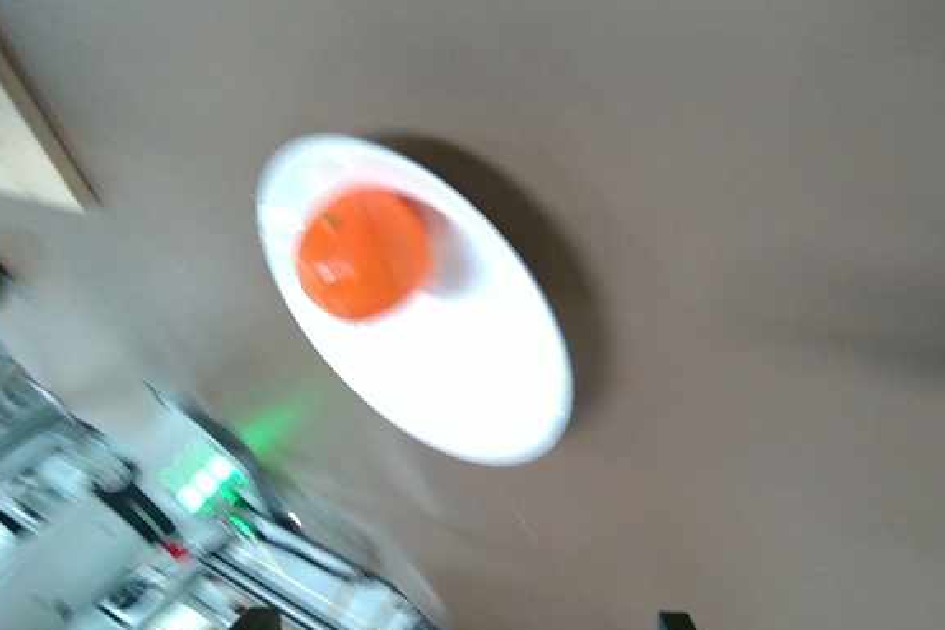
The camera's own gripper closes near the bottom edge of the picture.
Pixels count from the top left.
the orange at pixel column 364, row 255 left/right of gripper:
Left.
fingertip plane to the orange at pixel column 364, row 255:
0.171 m.
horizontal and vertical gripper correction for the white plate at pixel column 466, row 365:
0.019 m left; 0.049 m up.
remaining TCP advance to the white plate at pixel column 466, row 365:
0.257 m.
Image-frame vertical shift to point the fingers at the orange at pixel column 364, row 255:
Up.
